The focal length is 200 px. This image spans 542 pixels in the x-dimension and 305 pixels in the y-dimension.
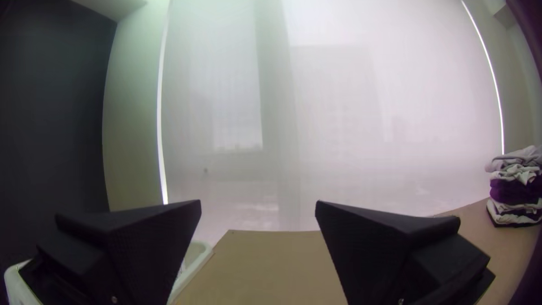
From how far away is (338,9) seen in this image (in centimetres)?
59.2

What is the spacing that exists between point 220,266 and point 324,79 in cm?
66.1

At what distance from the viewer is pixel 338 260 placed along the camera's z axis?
8.0 cm

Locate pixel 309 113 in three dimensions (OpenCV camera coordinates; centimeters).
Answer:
(18.1, -14.7, 64.7)

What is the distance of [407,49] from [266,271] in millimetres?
929

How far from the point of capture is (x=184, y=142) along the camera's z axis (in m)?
0.770

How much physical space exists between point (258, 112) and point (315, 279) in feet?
1.832

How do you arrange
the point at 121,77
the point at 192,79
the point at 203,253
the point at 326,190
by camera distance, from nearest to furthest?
1. the point at 203,253
2. the point at 326,190
3. the point at 192,79
4. the point at 121,77

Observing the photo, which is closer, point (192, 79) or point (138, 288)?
point (138, 288)

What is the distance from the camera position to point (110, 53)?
939 millimetres

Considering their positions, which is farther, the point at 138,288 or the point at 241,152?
the point at 241,152

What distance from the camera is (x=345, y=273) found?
7.2cm

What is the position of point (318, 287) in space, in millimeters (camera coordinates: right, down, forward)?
(113, 242, 287)

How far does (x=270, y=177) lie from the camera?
2.257 ft

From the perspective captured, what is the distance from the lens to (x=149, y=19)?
2.712 feet

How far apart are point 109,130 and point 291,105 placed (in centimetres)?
105.5

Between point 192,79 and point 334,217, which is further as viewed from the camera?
point 192,79

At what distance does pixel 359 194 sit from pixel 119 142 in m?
1.195

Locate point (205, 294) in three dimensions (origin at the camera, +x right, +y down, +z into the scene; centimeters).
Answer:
(-9.6, 25.7, 28.6)

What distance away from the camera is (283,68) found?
0.660 metres

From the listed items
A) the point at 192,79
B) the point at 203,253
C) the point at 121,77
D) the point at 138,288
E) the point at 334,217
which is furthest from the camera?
the point at 121,77

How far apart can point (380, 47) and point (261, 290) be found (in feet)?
2.852

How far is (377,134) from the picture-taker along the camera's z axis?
59.1 centimetres
